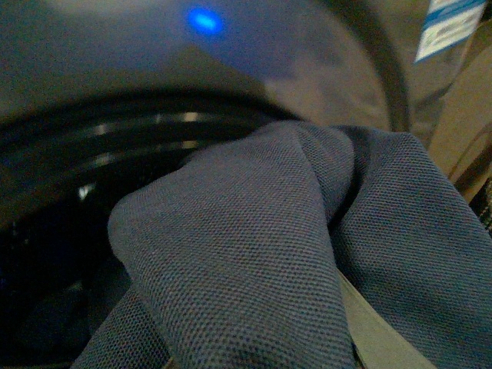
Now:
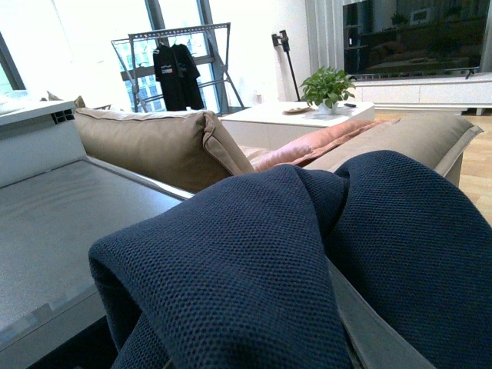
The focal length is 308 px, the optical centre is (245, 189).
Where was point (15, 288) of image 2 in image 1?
out of view
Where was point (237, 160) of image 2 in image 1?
out of view
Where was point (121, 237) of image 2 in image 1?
on the gripper
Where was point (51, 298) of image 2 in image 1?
out of view
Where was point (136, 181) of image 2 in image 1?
out of view
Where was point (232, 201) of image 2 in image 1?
moved
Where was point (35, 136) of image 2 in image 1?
out of view
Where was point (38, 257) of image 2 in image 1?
out of view
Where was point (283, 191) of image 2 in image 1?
moved
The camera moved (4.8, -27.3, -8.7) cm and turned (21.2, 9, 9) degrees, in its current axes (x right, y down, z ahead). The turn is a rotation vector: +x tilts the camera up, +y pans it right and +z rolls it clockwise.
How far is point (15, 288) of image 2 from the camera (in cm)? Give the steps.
Same point in image 1: out of view, so can't triangulate
Depth by eye: about 26.0 cm
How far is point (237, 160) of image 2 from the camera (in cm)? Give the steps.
Same point in image 1: out of view, so can't triangulate
Depth by eye: about 74.7 cm
